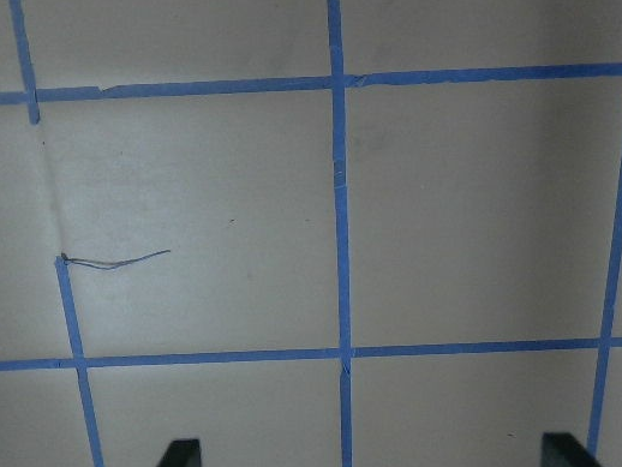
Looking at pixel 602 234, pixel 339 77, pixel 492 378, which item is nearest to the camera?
pixel 339 77

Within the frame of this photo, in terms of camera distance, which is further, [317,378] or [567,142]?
[317,378]

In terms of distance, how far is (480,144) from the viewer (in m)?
0.459

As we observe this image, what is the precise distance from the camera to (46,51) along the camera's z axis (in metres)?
0.448

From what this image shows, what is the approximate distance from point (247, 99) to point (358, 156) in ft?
0.331

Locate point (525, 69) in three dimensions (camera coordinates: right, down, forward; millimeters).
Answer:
(170, -131, 443)

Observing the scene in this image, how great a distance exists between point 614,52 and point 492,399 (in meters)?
0.321

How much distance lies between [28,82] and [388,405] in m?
0.420

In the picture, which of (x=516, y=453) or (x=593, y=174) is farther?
(x=516, y=453)

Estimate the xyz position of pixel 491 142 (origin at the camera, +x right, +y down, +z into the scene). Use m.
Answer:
(0.149, -0.075, 0.459)

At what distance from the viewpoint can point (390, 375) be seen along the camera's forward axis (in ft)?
1.706

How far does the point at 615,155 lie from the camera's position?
0.459 metres

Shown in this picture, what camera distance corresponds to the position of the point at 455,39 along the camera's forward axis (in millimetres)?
438

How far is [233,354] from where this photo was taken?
518mm

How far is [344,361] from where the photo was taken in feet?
1.696

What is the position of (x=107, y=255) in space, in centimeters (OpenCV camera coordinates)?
(-17.8, 1.9, 49.3)

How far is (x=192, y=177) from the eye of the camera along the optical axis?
473 millimetres

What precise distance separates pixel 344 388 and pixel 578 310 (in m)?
0.226

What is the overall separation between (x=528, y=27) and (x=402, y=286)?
234mm

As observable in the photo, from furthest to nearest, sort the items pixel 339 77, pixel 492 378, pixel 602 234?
pixel 492 378
pixel 602 234
pixel 339 77

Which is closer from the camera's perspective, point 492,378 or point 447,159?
point 447,159

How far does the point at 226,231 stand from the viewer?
1.591ft

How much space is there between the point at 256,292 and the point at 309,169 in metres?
0.120
